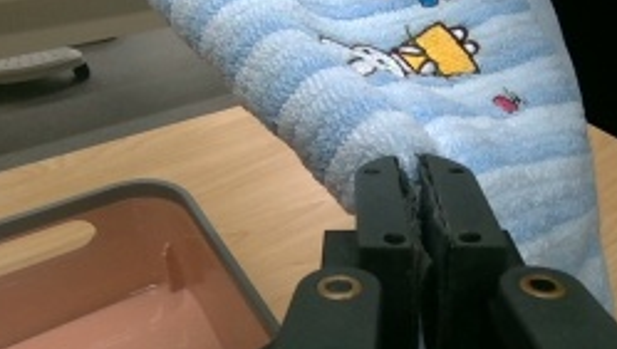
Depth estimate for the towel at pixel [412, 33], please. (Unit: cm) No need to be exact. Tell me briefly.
17cm, roughly.
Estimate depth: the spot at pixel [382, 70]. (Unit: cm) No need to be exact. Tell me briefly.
About 16cm.
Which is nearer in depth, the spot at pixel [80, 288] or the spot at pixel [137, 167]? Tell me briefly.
The spot at pixel [80, 288], I think.
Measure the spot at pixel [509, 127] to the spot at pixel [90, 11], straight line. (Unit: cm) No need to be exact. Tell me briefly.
Looks like 140cm.
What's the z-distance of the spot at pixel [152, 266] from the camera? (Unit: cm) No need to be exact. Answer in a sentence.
It's about 37cm away.
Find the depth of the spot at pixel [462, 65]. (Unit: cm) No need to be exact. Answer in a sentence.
It's 17cm away.
